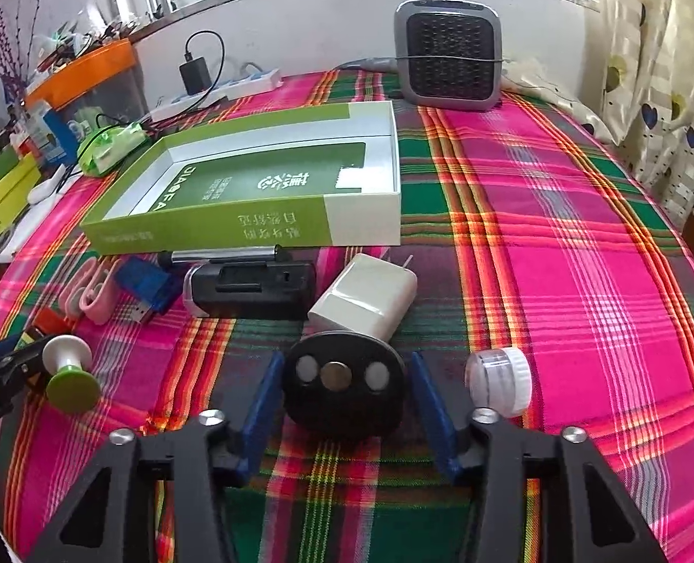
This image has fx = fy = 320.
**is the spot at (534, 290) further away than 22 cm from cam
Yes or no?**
No.

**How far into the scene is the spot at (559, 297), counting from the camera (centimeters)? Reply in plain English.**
Around 13.7 cm.

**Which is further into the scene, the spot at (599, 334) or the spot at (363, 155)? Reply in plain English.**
The spot at (363, 155) is the more distant one.

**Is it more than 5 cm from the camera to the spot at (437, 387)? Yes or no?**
Yes.

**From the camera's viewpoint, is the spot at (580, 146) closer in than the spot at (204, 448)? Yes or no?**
No.

